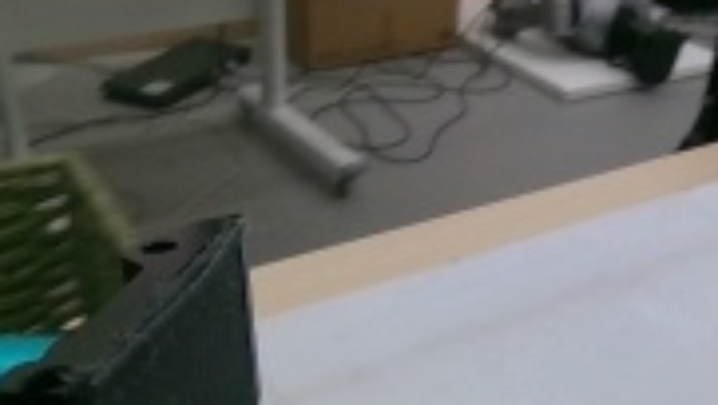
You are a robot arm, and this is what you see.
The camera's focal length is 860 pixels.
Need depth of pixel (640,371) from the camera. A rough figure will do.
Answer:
43 cm.
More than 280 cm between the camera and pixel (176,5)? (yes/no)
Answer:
No.
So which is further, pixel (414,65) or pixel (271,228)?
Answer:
Pixel (414,65).
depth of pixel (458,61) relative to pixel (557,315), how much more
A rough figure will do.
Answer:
219 cm.
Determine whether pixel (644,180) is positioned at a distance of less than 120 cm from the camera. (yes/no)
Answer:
Yes.
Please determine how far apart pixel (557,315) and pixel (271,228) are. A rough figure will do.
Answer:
136 cm.
